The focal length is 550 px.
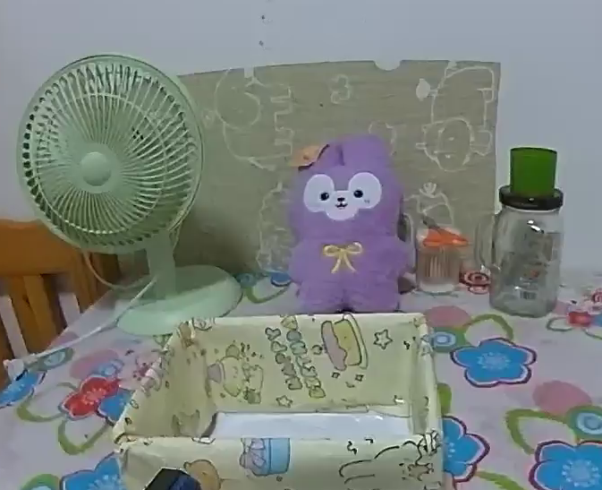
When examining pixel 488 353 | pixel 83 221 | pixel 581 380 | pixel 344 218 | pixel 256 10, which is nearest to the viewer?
pixel 581 380

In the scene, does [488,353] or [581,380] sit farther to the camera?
[488,353]

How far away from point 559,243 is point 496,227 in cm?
7.4

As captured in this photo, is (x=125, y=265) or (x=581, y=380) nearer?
(x=581, y=380)

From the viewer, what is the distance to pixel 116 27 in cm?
72.3

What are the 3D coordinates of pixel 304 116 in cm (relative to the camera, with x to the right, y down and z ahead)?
(0.0, -16.9, 71.4)

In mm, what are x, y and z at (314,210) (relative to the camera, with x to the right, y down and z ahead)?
(15, -40, 647)

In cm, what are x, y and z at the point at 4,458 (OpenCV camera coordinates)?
(-29.3, 18.3, 44.2)

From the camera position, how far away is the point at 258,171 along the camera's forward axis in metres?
0.751

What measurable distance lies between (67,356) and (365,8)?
552 millimetres

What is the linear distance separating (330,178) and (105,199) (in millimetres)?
263

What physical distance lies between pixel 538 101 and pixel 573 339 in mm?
308

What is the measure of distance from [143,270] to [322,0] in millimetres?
469

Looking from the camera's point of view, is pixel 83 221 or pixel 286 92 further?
pixel 286 92

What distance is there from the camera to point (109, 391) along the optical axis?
53.7 centimetres

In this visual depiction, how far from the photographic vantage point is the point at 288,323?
0.426 m

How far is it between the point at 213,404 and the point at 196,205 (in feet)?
1.278

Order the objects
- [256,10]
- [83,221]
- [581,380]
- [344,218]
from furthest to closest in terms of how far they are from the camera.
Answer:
1. [256,10]
2. [344,218]
3. [83,221]
4. [581,380]

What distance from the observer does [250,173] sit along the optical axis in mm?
754

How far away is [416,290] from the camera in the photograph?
68.1 cm

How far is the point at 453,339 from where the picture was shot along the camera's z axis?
55.7 cm

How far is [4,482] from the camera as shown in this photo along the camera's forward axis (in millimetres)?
410

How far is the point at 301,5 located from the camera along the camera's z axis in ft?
2.190
